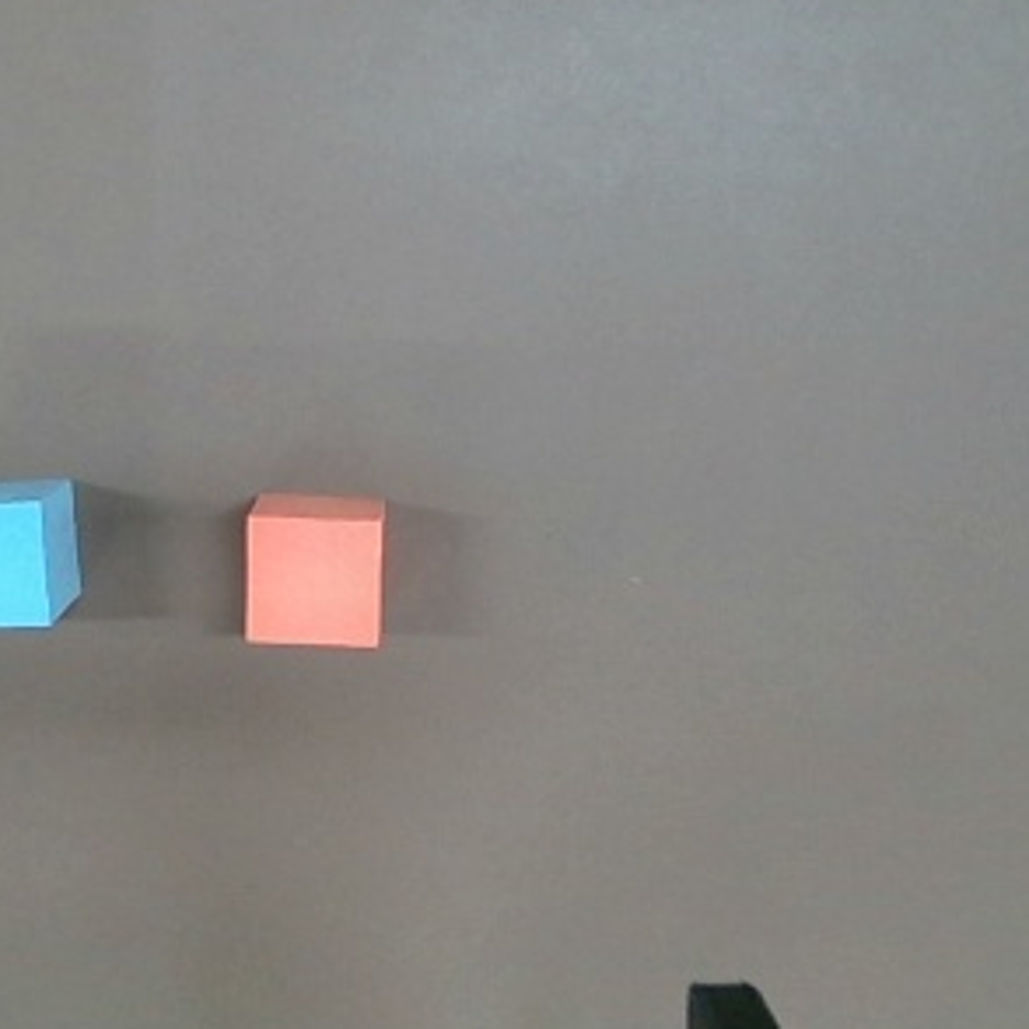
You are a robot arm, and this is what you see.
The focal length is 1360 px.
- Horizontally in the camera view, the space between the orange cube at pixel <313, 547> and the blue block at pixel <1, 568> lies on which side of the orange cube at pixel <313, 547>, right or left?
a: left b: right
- a
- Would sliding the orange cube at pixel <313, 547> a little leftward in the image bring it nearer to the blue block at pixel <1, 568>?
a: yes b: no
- a
